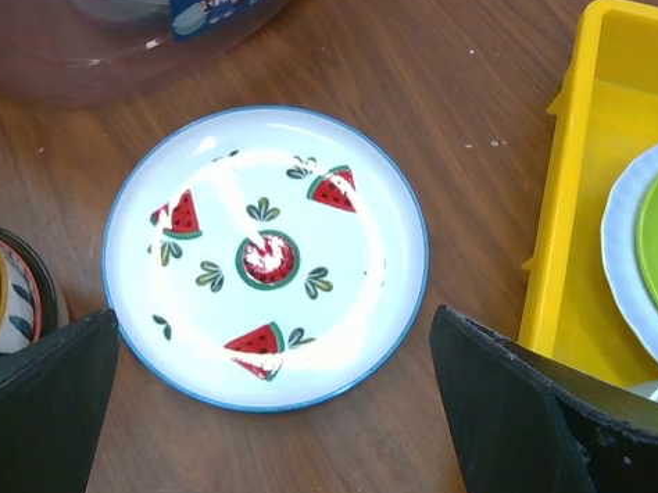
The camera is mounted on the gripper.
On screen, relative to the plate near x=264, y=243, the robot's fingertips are lower.
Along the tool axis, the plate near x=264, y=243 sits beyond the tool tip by 15 centimetres.
